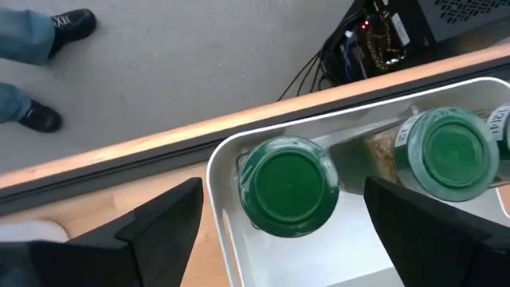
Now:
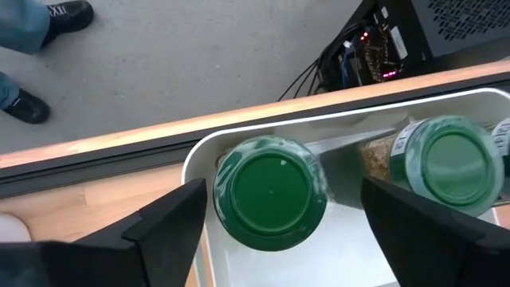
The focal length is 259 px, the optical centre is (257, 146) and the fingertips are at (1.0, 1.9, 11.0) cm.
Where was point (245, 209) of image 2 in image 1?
[268, 202]
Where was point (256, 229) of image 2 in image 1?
[278, 220]
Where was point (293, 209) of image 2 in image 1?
[309, 200]
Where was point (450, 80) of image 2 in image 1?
[451, 68]
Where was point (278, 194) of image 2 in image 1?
[295, 187]
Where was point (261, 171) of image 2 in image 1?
[280, 168]
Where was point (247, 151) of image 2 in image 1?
[266, 151]
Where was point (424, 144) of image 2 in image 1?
[424, 135]
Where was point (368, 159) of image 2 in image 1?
[374, 150]
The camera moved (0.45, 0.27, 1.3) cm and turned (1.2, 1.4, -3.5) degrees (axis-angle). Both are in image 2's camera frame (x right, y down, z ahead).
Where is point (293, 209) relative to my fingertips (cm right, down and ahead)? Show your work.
Match in image 1: (309, 200)
Lens distortion: small
Without the rotation = (309, 200) rotated by (-1.2, -1.4, 3.5) degrees = (299, 208)
Shift in x = 299 - 293 = 6 px, too small to triangulate
Depth by eye ≈ 10.8 cm
Right of the camera = (x - centre x) · depth / focal length = (293 - 257) · 10.8 / 259 = 1.5 cm
Down from the camera = (y - centre y) · depth / focal length = (209 - 146) · 10.8 / 259 = 2.6 cm
From the fingertips = (right, down, depth) - fingertips = (1.5, 2.6, 10.8) - (1.0, 1.9, 11.0) = (0.5, 0.7, -0.2) cm
Between the fingers? yes
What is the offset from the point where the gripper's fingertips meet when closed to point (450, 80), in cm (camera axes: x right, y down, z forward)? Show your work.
Match in image 1: (451, 68)
Lens distortion: small
Without the rotation = (451, 68) rotated by (-1.2, -1.4, 3.5) degrees = (444, 87)
Shift in y = 87 - 80 = 7 px, too small to triangulate
Depth by eye ≈ 21.3 cm
Right of the camera ≈ 16.1 cm
Down from the camera ≈ -5.4 cm
From the fingertips = (right, down, depth) - fingertips = (16.1, -5.4, 21.3) - (1.0, 1.9, 11.0) = (15.1, -7.3, 10.3) cm
Between the fingers? no
